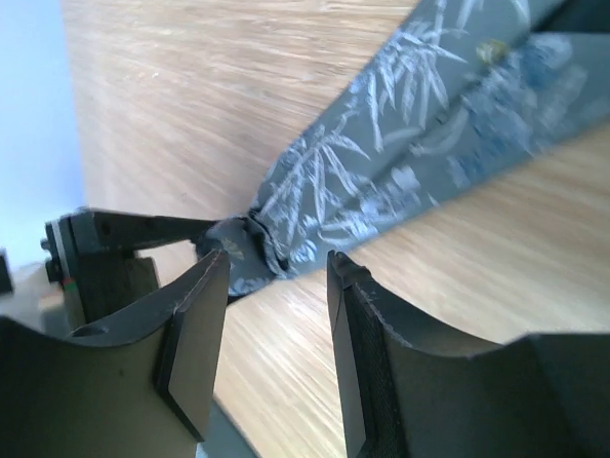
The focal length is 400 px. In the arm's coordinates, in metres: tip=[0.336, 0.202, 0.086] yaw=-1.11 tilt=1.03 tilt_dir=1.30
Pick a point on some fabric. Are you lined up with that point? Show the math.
Fabric: at (470, 92)
Spot straight below the gripper: (382, 228)
Offset right in the picture ≈ 0.036 m
Offset up in the picture ≈ 0.060 m
Picture right, in the arm's axes = (cos(yaw), sin(yaw)) = (cos(-1.11), sin(-1.11)) = (0.445, -0.896)
Picture up, in the arm's axes = (-sin(yaw), cos(yaw)) = (0.896, 0.445)
Move = offset right × picture right + offset up × picture up = 0.036 × (0.445, -0.896) + 0.060 × (0.896, 0.445) = (0.070, -0.006) m
Target = tip + move = (0.336, 0.202) + (0.070, -0.006) = (0.406, 0.196) m
Distance to move = √(0.070² + (-0.006)²) = 0.070 m
Lined up (within 0.02 m)? 0.070 ≥ 0.02, so no
